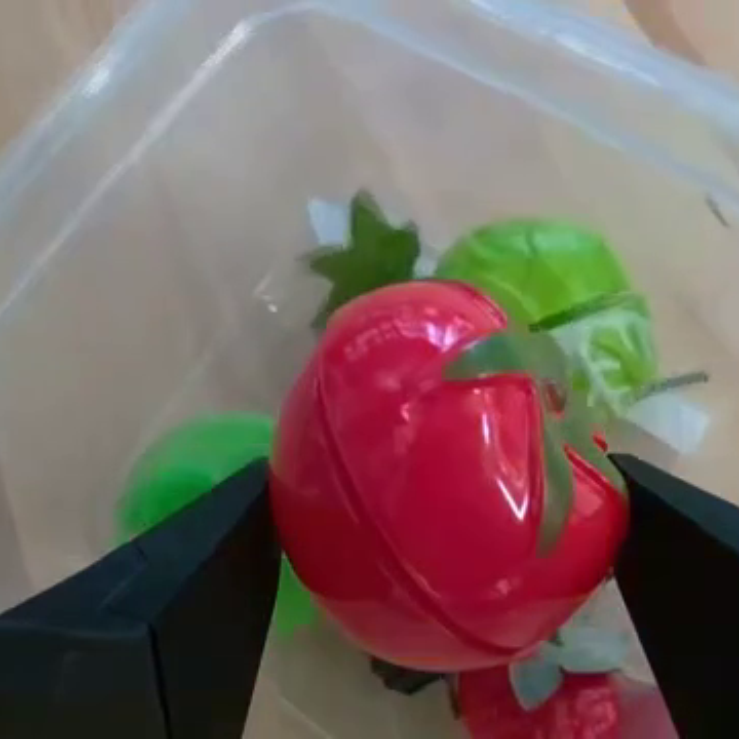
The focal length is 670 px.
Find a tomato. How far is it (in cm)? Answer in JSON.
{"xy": [409, 499], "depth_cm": 7.7}
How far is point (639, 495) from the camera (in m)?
0.09
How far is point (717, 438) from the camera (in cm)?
17.0
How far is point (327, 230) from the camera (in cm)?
19.4
